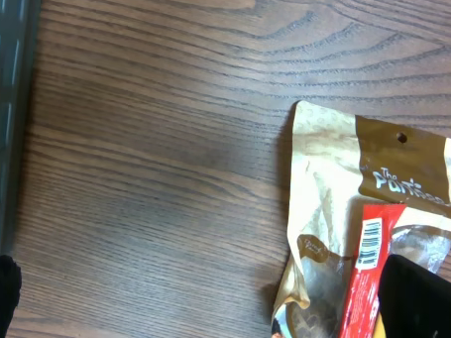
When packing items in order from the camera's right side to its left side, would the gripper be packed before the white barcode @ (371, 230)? no
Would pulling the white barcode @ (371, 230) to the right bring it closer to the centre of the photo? no
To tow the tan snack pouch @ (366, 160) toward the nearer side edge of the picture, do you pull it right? yes
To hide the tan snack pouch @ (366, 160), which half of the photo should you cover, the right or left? right
